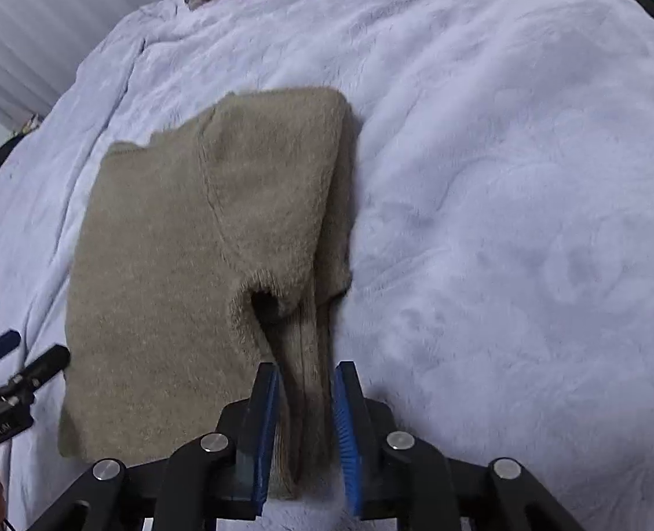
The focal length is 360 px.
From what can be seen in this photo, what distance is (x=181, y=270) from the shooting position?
0.17 meters

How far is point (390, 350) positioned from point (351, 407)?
0.187 ft

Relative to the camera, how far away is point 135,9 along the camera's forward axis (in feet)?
3.96

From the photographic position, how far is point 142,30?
2.880 feet

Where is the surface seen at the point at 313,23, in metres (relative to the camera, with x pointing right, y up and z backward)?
(-0.009, 0.245, -0.300)

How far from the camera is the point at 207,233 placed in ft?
0.58

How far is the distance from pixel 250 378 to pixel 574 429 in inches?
5.02

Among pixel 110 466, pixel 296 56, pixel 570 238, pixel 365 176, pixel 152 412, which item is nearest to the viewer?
pixel 110 466

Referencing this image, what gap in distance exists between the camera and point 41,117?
154.3cm

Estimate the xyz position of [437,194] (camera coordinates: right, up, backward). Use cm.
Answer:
(5.6, 3.6, -17.1)

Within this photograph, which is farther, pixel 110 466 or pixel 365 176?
pixel 365 176

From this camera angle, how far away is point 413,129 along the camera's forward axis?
197 millimetres

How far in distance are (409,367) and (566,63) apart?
200 mm

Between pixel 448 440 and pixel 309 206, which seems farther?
pixel 309 206

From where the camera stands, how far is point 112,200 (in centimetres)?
24.0

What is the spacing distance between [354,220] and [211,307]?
0.09m

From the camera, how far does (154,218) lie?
0.672ft

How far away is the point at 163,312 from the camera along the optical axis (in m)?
0.17

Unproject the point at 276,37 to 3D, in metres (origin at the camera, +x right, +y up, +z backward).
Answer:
(-0.049, 0.241, -0.317)

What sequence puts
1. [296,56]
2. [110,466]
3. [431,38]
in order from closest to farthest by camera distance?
[110,466] → [431,38] → [296,56]

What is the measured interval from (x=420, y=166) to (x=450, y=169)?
0.02 metres

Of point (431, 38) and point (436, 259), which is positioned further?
point (431, 38)
